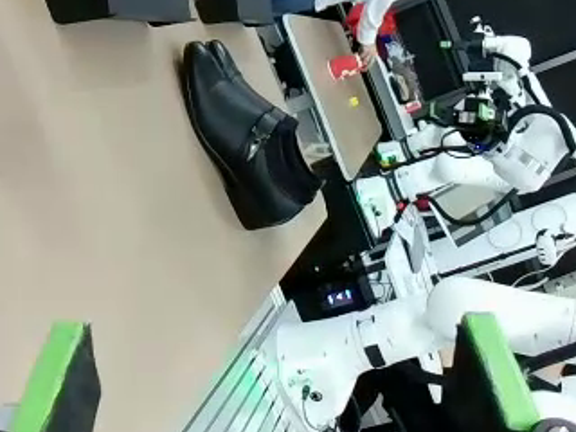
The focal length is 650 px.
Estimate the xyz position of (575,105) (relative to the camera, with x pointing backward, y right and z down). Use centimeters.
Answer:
(-425.4, 202.6, -74.6)

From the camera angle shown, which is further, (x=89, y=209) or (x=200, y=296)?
(x=200, y=296)

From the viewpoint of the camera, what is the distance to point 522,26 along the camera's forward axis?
422.8 centimetres

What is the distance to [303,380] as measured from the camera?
3.715 feet

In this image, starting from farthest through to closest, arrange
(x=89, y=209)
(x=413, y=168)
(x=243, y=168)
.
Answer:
(x=413, y=168) > (x=243, y=168) > (x=89, y=209)

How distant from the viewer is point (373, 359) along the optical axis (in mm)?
1130

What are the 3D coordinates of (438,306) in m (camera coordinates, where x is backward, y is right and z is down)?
(-1.081, 0.253, 0.156)

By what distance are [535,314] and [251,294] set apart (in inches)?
20.00

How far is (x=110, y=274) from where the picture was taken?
22.08 inches

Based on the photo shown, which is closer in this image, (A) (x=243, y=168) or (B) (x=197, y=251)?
(B) (x=197, y=251)

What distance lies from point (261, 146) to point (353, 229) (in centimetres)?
141.3

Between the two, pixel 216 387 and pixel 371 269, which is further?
pixel 371 269

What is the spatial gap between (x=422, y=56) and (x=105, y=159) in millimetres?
4182

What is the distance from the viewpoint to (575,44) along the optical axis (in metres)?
4.143

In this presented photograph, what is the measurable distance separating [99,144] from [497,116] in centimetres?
83.9

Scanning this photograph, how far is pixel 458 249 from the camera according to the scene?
3.389m

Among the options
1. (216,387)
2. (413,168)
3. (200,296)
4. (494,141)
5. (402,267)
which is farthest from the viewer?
(402,267)

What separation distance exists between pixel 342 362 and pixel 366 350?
0.159 ft

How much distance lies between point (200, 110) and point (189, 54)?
7.8 centimetres

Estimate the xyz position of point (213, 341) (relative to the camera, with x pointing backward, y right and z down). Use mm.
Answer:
(-697, -80, 136)

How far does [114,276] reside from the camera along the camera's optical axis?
22.18 inches

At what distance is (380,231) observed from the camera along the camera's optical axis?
2.308 metres

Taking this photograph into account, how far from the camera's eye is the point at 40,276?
1.541 feet
